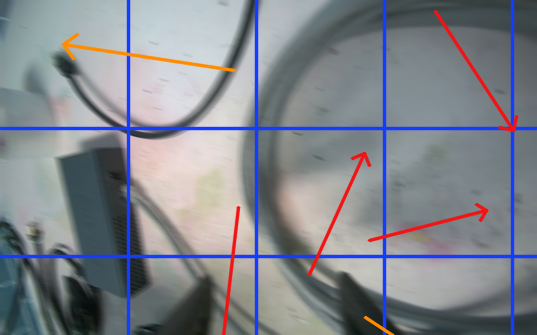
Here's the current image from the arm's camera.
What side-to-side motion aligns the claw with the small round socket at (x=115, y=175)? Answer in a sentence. To line the gripper up with the small round socket at (x=115, y=175), it needs to move 17.2 cm to the left.
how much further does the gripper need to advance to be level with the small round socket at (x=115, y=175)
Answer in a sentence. The forward offset of the small round socket at (x=115, y=175) from the gripper's fingertips along the gripper's axis is 12.7 cm.
